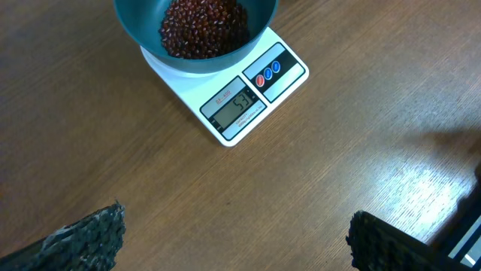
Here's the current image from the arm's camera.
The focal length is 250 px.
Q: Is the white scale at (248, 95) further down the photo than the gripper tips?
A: No.
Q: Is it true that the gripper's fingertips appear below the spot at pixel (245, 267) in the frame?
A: No.
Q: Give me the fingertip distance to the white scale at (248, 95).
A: 23.5 cm, roughly.
